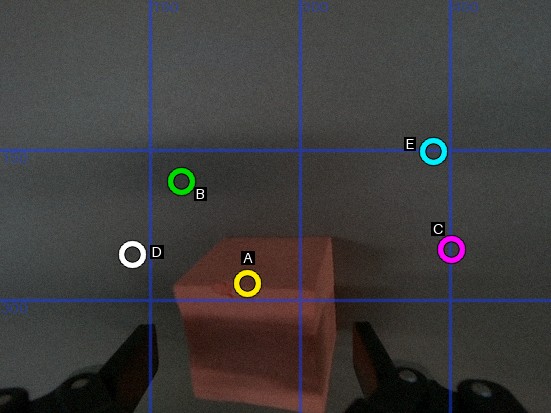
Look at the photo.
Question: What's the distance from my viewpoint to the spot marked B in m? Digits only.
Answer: 0.191

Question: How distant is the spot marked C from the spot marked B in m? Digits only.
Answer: 0.148

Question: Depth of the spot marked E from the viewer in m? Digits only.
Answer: 0.153

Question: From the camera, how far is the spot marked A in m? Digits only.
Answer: 0.130

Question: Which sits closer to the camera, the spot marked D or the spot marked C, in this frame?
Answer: spot marked C

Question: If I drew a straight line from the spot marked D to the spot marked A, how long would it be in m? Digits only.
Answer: 0.119

